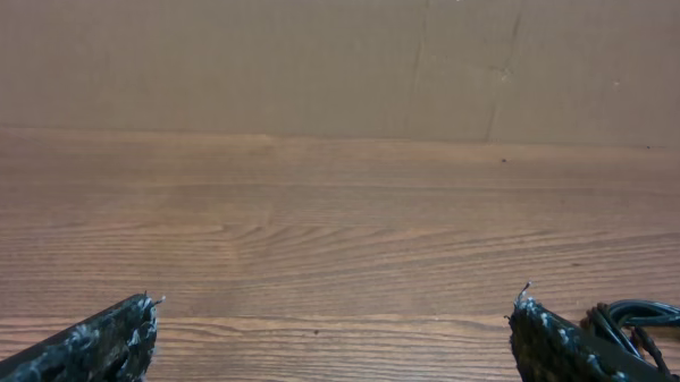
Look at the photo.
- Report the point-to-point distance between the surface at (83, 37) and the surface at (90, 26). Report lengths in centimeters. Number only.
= 2.1
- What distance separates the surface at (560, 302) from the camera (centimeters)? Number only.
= 33.0
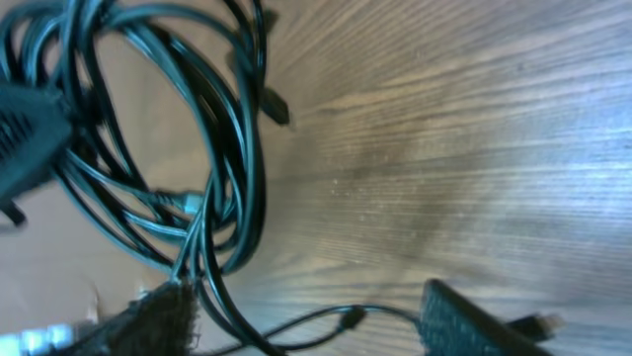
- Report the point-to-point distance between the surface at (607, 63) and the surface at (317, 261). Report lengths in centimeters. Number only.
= 27.8
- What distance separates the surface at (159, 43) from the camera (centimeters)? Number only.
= 10.3
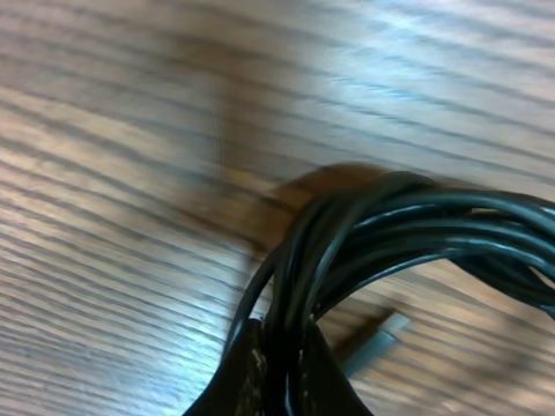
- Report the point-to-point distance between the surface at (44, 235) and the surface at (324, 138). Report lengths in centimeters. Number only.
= 8.7
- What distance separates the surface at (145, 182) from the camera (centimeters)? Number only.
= 10.9
